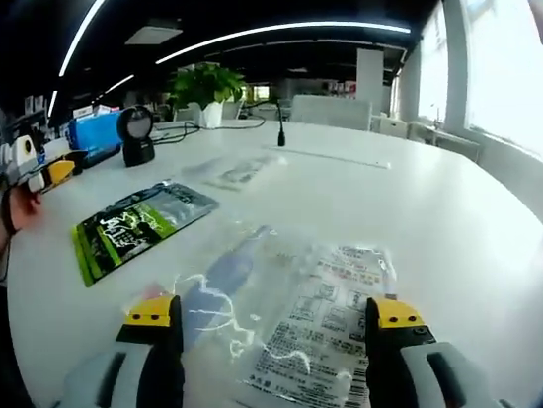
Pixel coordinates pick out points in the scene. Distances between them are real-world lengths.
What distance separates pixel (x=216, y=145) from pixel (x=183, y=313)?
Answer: 18.9 inches.
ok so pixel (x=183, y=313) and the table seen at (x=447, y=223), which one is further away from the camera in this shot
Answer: The table seen at (x=447, y=223).
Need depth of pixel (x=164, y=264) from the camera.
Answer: 5.9 inches.
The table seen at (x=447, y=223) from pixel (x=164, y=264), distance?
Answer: 12.2 inches.
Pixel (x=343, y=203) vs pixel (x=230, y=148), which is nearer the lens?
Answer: Pixel (x=343, y=203).
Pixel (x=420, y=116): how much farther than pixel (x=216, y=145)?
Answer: 87.9 inches.
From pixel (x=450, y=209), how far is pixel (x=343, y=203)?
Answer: 6.8 inches.
